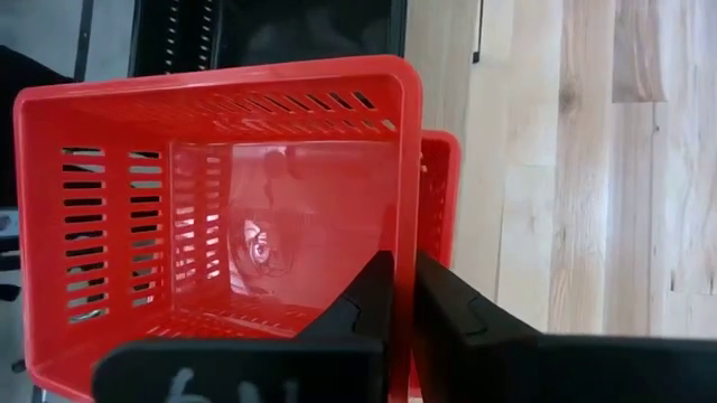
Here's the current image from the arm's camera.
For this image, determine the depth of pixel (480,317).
Roughly 0.06 metres from the viewpoint.
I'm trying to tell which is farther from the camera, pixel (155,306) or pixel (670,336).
The farther one is pixel (670,336).
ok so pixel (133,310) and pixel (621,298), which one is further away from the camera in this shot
The more distant is pixel (621,298).
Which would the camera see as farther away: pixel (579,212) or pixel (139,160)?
I'd go with pixel (579,212).
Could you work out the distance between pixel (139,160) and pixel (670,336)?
Somewhere around 0.41 metres.
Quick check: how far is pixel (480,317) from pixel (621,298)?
About 0.32 metres, straight-line.
